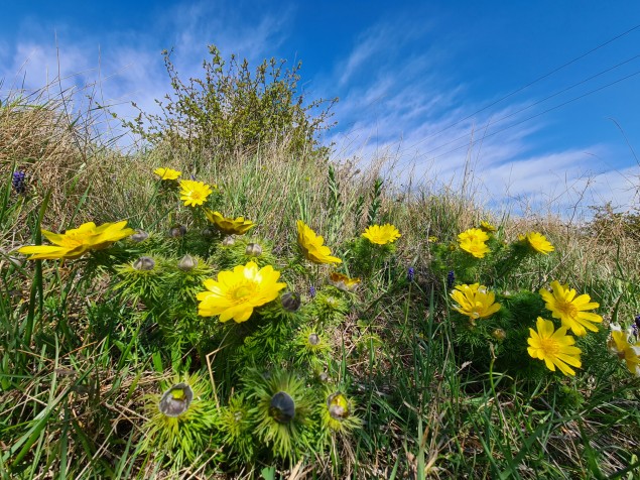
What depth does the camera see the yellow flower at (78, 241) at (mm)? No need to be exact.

about 214 mm

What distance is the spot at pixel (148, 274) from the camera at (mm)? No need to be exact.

about 225 mm

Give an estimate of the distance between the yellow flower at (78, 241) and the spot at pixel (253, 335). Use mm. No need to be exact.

about 109 mm

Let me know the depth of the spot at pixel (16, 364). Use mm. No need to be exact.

about 252 mm

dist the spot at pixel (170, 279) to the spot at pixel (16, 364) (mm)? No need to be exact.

about 122 mm

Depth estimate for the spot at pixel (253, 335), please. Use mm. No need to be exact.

about 230 mm

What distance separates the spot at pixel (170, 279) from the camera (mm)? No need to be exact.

about 232 mm

